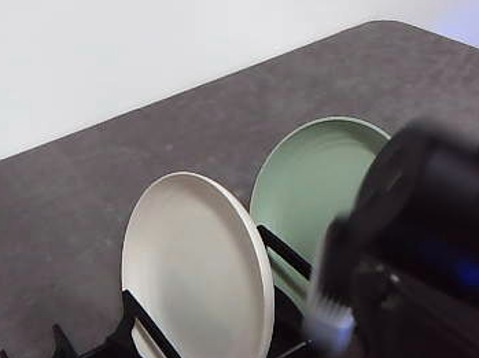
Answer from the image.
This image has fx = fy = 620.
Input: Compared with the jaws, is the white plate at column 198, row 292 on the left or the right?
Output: Right.
